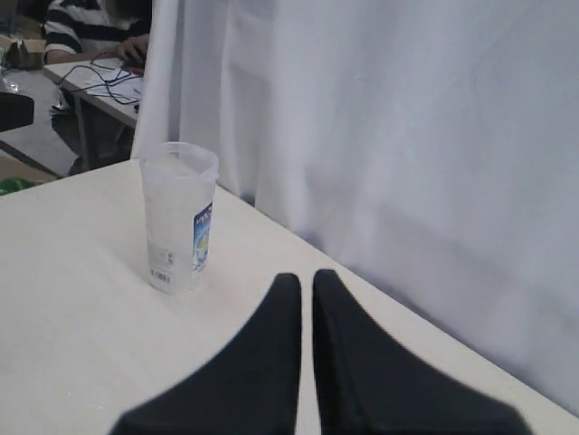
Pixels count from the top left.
- measured depth of point (346,275): 64.4 cm
- measured depth of point (259,35): 62.9 cm
- measured depth of point (36,394): 42.4 cm
- measured depth of point (189,343): 50.0 cm
- measured depth of point (563,107): 41.8 cm
- measured depth of point (422,315): 60.3 cm
- distance point (36,394) to point (156,200): 21.4 cm
